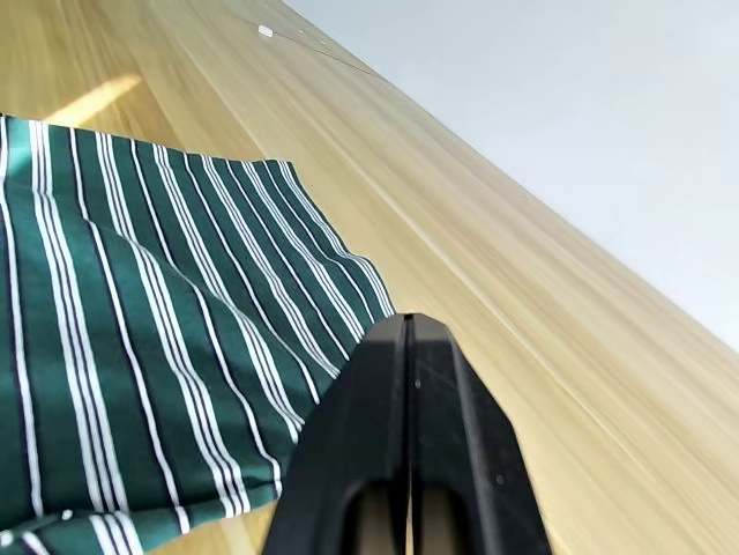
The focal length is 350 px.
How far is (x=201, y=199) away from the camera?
0.27 metres

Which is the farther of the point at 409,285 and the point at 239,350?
the point at 409,285

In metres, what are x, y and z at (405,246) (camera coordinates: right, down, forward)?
(0.028, -0.053, 0.369)

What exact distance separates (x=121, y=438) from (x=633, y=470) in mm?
331

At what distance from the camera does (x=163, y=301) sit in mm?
186

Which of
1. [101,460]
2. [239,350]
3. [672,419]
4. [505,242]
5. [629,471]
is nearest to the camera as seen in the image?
[101,460]

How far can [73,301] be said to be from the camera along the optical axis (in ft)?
0.55

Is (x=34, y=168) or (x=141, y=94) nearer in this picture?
(x=34, y=168)

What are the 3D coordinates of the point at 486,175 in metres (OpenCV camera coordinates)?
(0.208, -0.236, 0.681)

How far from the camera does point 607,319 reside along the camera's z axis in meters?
0.47

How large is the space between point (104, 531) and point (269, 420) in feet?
0.23

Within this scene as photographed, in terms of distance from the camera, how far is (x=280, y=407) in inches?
6.99

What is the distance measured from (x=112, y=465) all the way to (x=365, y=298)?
180 millimetres

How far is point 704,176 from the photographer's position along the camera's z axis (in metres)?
0.49

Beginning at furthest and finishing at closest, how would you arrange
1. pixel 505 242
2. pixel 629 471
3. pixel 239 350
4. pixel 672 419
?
1. pixel 505 242
2. pixel 672 419
3. pixel 629 471
4. pixel 239 350

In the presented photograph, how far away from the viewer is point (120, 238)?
202 millimetres

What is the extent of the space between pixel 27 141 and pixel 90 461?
0.722 feet

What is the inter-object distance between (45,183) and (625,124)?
713 millimetres

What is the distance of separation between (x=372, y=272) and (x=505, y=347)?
138mm

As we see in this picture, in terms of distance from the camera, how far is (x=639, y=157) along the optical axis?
546 millimetres

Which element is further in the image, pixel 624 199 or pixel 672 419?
pixel 624 199

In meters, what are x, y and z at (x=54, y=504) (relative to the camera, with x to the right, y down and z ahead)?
(-0.115, 0.073, 0.121)

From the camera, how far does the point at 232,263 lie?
242 mm
